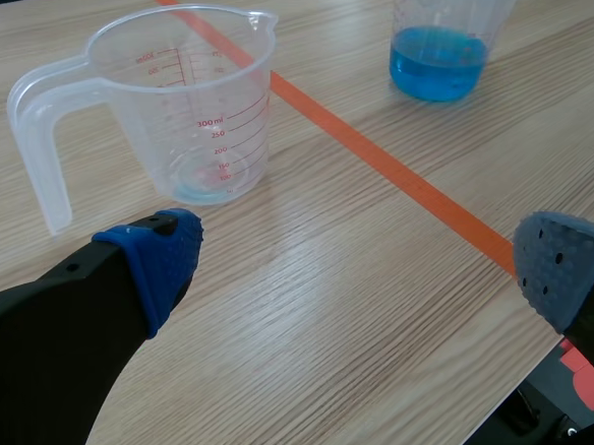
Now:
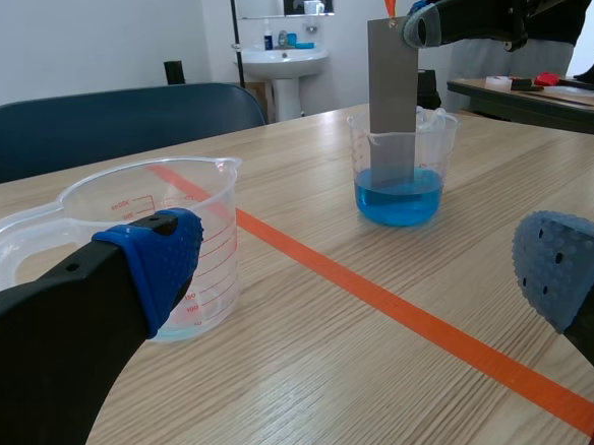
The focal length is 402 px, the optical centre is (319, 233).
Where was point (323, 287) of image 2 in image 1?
[350, 161]
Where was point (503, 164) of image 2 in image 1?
[557, 33]
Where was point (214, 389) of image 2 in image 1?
[246, 253]
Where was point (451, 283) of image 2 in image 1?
[476, 170]
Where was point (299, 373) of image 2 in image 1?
[324, 245]
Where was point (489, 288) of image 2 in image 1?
[514, 178]
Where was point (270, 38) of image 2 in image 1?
out of view
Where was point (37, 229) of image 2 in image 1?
[68, 87]
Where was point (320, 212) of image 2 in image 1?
[349, 76]
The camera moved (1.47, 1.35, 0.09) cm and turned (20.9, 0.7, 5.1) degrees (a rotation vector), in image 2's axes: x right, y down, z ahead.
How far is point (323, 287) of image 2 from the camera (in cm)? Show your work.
In image 1: (350, 161)
Lens distortion: small
Corrected for the turn = (350, 161) rotated by (-20.9, -0.7, -5.1) degrees = (345, 307)
Disparity in x = 345 - 323 = 22 px
Pixels from centre = 345 - 319 = 26 px
Depth = (focal length · move right - pixels from centre · move ahead) / disparity = (402 · 1.47 - 26 · 0.09) / 22 = (590.94 - 2.34) / 22 = 588.6 / 22 = 26.8 cm
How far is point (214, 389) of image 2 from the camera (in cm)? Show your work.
In image 1: (246, 253)
Lens distortion: small
Corrected for the turn = (246, 253) rotated by (-20.9, -0.7, -5.1) degrees = (243, 418)
Disparity in x = 243 - 214 = 29 px
Pixels from centre = 243 - 319 = -76 px
Depth = (focal length · move right - pixels from centre · move ahead) / disparity = (402 · 1.47 - (-76) · 0.09) / 29 = (590.94 - (-6.84)) / 29 = 597.78 / 29 = 20.6 cm
